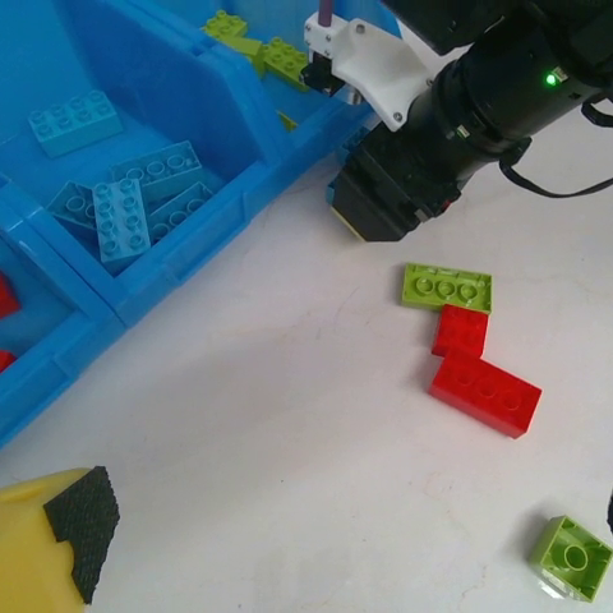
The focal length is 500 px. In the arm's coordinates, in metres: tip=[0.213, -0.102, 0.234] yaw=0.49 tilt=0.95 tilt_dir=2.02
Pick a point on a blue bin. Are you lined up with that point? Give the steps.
Blue bin: pixel (15, 58)
Spot straight below the gripper: (336, 551)
Error right in the picture ≈ -0.248 m
Error up in the picture ≈ 0.333 m
Picture right, in the arm's axes = (cos(yaw), sin(yaw)) = (cos(0.49), sin(0.49)) = (0.882, 0.471)
Picture up, in the arm's axes = (-sin(yaw), cos(yaw)) = (-0.471, 0.882)
Move = error right × picture right + error up × picture up = -0.248 × (0.882, 0.471) + 0.333 × (-0.471, 0.882) = (-0.376, 0.177) m
New position = tip + move = (0.213, -0.102) + (-0.376, 0.177) = (-0.163, 0.075) m
Distance to move = √((-0.376)² + 0.177²) = 0.416 m
Lined up (within 0.02 m)? 0.416 ≥ 0.02, so no
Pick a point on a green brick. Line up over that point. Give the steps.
Green brick: pixel (570, 556)
Spot straight below the gripper: (336, 551)
Error right in the picture ≈ 0.131 m
Error up in the picture ≈ -0.004 m
Picture right, in the arm's axes = (cos(yaw), sin(yaw)) = (cos(0.49), sin(0.49)) = (0.882, 0.471)
Picture up, in the arm's axes = (-sin(yaw), cos(yaw)) = (-0.471, 0.882)
Move = error right × picture right + error up × picture up = 0.131 × (0.882, 0.471) + (-0.004) × (-0.471, 0.882) = (0.117, 0.058) m
New position = tip + move = (0.213, -0.102) + (0.117, 0.058) = (0.330, -0.044) m
Distance to move = √(0.117² + 0.058²) = 0.131 m
Lined up already (within 0.02 m)? 0.131 ≥ 0.02, so no
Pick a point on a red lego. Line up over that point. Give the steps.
Red lego: pixel (482, 390)
Spot straight below the gripper: (336, 551)
Error right in the picture ≈ 0.090 m
Error up in the picture ≈ 0.090 m
Picture right, in the arm's axes = (cos(yaw), sin(yaw)) = (cos(0.49), sin(0.49)) = (0.882, 0.471)
Picture up, in the arm's axes = (-sin(yaw), cos(yaw)) = (-0.471, 0.882)
Move = error right × picture right + error up × picture up = 0.090 × (0.882, 0.471) + 0.090 × (-0.471, 0.882) = (0.037, 0.122) m
New position = tip + move = (0.213, -0.102) + (0.037, 0.122) = (0.250, 0.020) m
Distance to move = √(0.037² + 0.122²) = 0.127 m
Lined up already (within 0.02 m)? 0.127 ≥ 0.02, so no
